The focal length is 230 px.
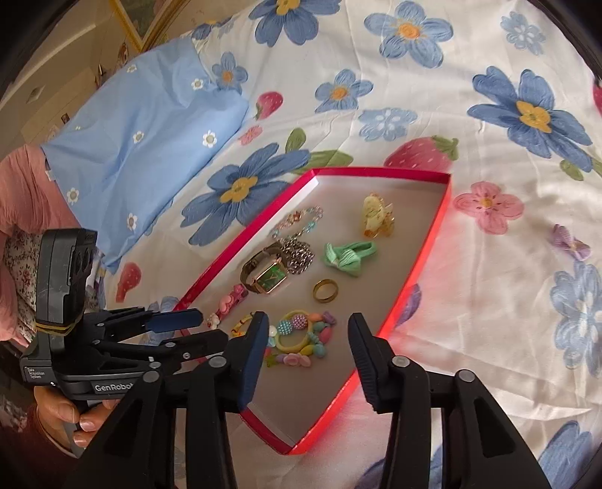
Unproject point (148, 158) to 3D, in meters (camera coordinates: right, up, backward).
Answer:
(-0.452, 0.285, -0.507)

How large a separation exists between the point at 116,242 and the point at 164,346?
1.865 ft

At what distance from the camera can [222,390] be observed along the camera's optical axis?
0.222 ft

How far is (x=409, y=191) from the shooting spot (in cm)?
24.4

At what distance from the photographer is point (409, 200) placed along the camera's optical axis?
9.26 inches

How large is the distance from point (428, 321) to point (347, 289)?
0.245ft

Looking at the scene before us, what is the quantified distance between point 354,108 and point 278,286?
406mm

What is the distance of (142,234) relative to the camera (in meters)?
0.495

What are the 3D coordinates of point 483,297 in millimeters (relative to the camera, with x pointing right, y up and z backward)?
(138, -31, -139)

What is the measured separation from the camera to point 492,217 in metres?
0.176

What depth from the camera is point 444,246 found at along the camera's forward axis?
0.599 feet

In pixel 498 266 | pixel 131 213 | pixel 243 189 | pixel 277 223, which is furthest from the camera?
pixel 131 213

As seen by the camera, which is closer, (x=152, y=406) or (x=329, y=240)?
(x=152, y=406)

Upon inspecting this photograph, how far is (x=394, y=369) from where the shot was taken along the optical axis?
0.239 feet

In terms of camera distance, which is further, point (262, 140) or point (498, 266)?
point (262, 140)

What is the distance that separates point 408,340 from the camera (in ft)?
0.472

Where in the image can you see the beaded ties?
(301, 339)

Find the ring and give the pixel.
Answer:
(326, 290)

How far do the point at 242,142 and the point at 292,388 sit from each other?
58.7cm
